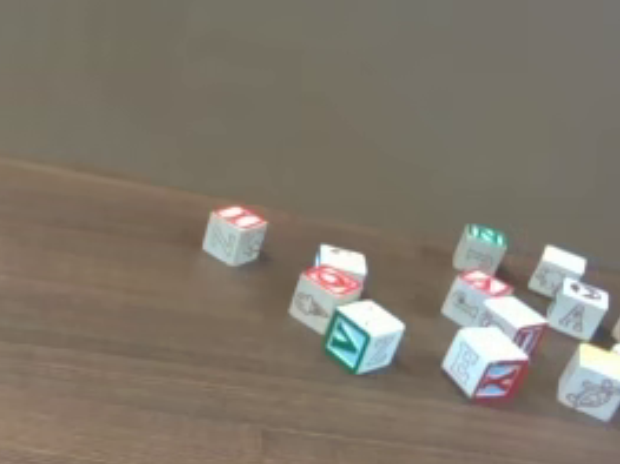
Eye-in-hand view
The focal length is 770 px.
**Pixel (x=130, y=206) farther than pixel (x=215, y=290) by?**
2.9 inches

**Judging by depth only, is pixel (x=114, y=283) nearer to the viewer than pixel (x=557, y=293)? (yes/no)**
Yes

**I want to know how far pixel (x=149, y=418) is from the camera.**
14.3 inches

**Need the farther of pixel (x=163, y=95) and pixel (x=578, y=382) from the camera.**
Pixel (x=163, y=95)

